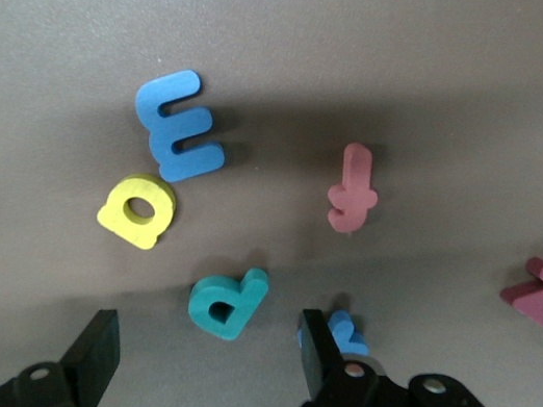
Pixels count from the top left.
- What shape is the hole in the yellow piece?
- The hole is roughly round.
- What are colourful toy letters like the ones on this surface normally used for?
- Learning the alphabet and spelling
- Give the along-axis distance from the fingertip plane to the red letter at (539, 289). Tell me briefly.
- Around 0.005 m forward.
- Should the TCP slide left or right to align with the red letter at (539, 289)? Tell me briefly.
- The red letter at (539, 289)? right.
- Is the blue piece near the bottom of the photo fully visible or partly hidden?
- It is partly hidden behind a black gripper finger.
